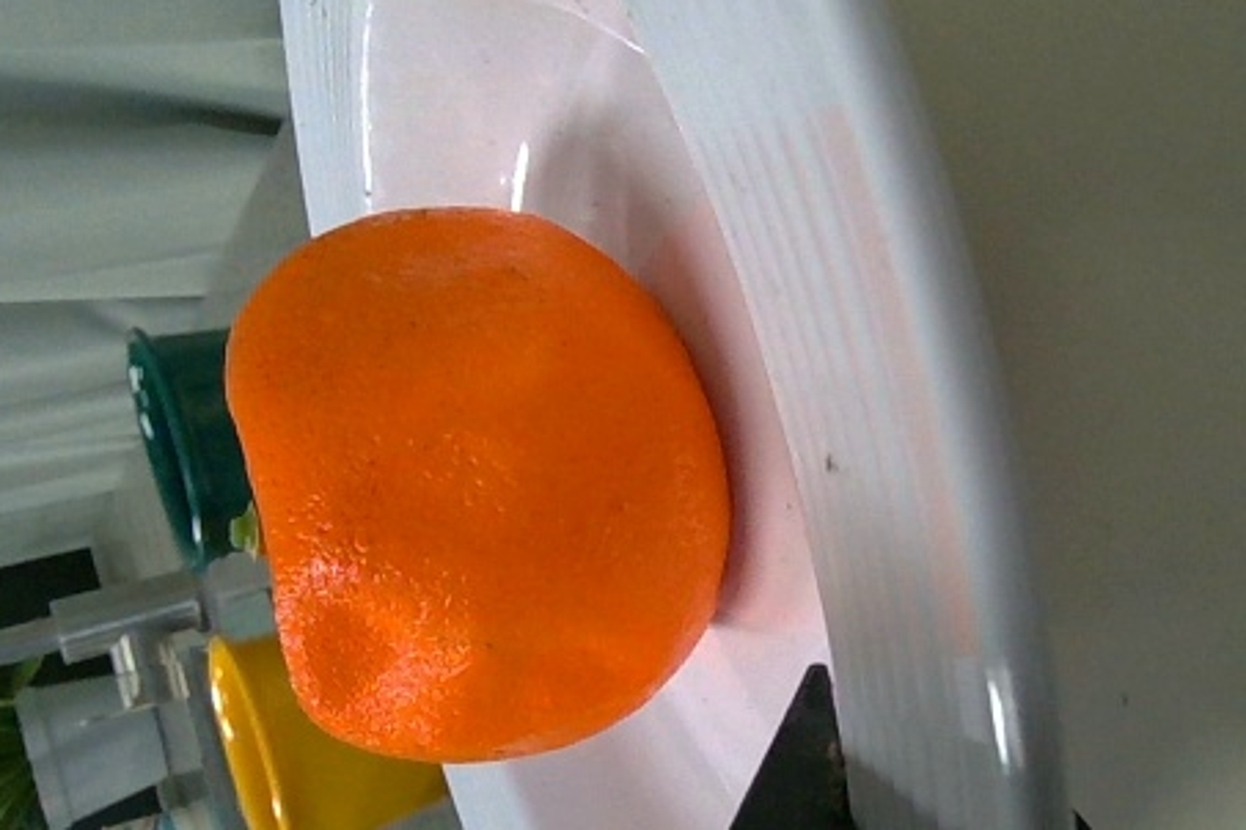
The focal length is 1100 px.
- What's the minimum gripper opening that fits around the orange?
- 2.2 in.
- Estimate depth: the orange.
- 5.0 in.
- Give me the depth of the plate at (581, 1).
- 5.8 in.
